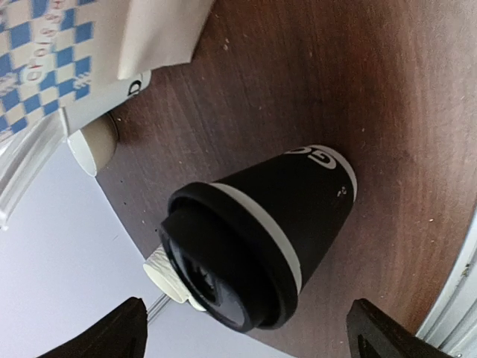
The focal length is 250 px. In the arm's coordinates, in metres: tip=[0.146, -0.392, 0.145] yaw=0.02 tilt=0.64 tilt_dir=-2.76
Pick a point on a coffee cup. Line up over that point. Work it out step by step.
Coffee cup: at (261, 231)
Going straight down, the gripper lands at: (247, 316)
Error right in the image ≈ -0.011 m (measured parallel to the ground, though from here the point appears right of the landing spot)
Error up in the image ≈ 0.024 m
Image right, in the arm's axes = (cos(yaw), sin(yaw)) = (cos(0.02), sin(0.02)) = (1.000, 0.020)
Image up, in the arm's axes = (-sin(yaw), cos(yaw)) = (-0.020, 1.000)
Move = error right * image right + error up * image up = -0.011 * (1.000, 0.020) + 0.024 * (-0.020, 1.000) = (-0.011, 0.024) m
Target = tip + move = (0.146, -0.392) + (-0.011, 0.024) = (0.135, -0.368) m
Distance to move = sqrt((-0.011)^2 + 0.024^2) = 0.026 m
Lined up before the move (within 0.02 m)? 0.026 >= 0.02, so no
